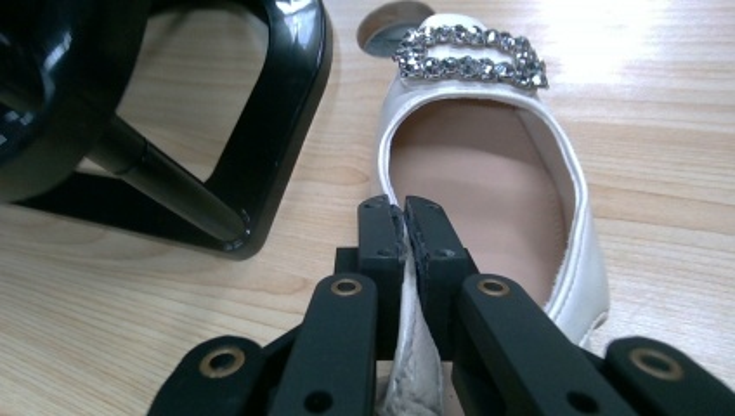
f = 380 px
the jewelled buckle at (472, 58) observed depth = 13.9 cm
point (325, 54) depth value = 22.5 cm
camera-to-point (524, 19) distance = 20.8 cm
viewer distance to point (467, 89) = 13.6 cm
